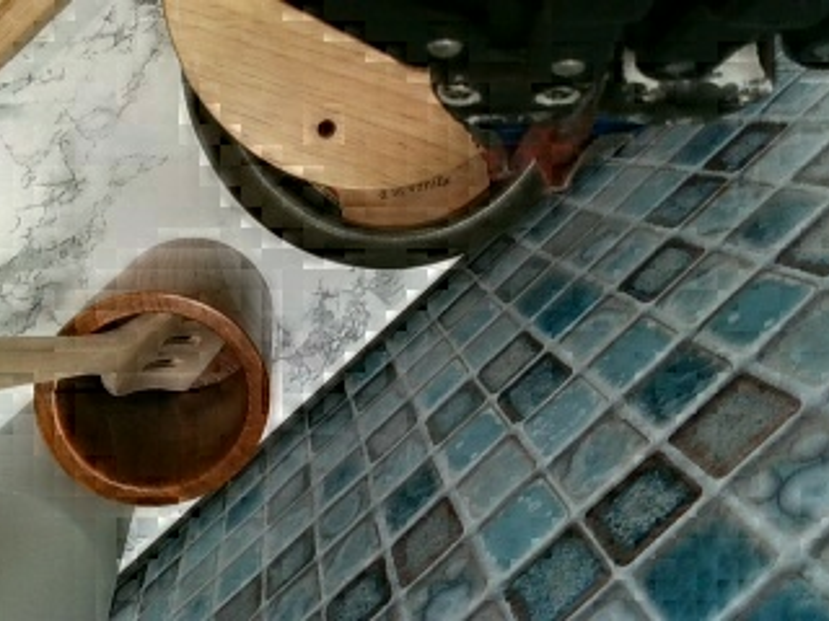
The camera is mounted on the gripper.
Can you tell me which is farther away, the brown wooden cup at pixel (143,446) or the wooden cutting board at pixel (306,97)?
The brown wooden cup
